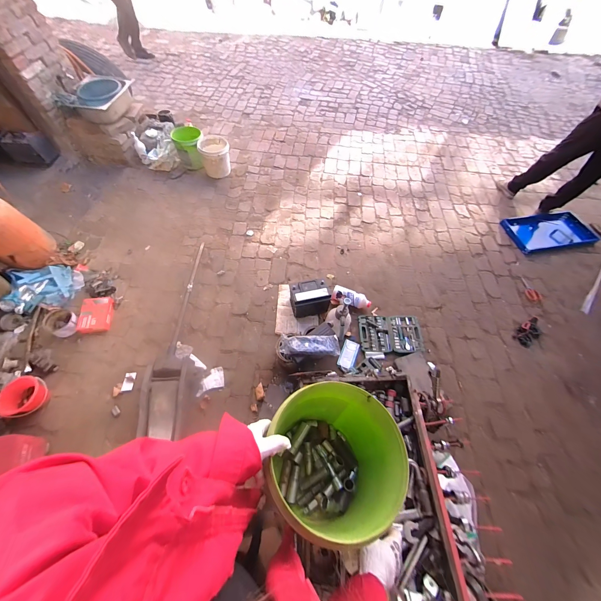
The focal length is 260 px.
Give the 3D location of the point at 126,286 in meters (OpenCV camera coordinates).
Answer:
(-1.148, -0.092, 1.741)

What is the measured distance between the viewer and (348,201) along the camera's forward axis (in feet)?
6.900

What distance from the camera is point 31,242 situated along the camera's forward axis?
159.5cm

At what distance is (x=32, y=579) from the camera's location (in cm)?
16.0

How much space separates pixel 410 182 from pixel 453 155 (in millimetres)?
537

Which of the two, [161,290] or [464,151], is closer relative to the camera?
[161,290]

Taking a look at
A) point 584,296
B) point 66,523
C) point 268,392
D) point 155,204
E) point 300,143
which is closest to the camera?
point 66,523

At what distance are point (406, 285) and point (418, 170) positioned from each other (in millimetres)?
1093

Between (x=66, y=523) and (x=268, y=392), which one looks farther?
(x=268, y=392)

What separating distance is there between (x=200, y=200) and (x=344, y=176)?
3.966 feet

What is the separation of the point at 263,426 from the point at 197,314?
1.322 meters

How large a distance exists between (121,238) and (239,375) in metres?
1.351

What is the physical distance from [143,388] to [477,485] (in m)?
1.782

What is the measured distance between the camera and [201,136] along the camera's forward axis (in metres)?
2.124

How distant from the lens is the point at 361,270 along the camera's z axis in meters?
1.829

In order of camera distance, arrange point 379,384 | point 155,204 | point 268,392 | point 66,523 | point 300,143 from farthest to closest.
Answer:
point 300,143 → point 155,204 → point 268,392 → point 379,384 → point 66,523

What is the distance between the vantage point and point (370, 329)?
1.623m

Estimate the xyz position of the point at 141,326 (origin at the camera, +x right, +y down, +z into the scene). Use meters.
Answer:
(-0.956, 0.153, 1.588)

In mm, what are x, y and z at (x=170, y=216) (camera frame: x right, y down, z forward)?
(-997, -649, 2025)

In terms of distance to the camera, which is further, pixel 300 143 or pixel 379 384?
pixel 300 143

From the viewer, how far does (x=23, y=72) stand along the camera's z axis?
5.779 feet

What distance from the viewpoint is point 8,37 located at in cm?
165.6

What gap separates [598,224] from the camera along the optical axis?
5.922 feet
